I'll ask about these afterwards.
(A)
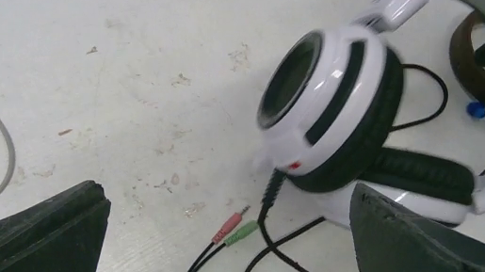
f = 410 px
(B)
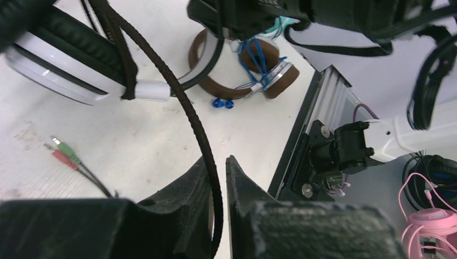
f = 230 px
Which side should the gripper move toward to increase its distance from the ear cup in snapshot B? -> Right.
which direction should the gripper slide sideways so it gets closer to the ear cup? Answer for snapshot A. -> Right.
